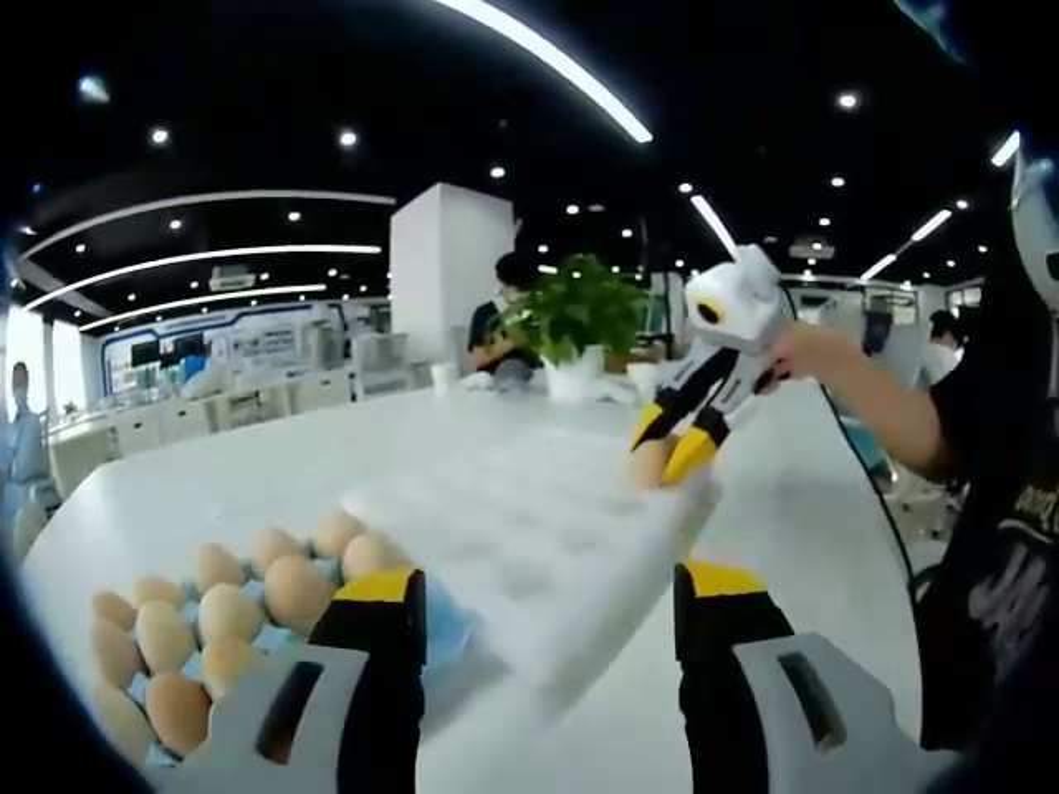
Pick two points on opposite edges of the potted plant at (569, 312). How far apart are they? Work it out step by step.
True size ≈ 23.1 cm
Edge pixels: (541, 278), (605, 354)
Size in the image = √((605 - 541)² + (354 - 278)²) = 99 px
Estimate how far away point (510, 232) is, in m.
3.779
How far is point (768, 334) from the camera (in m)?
0.243
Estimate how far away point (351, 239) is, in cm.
427.7
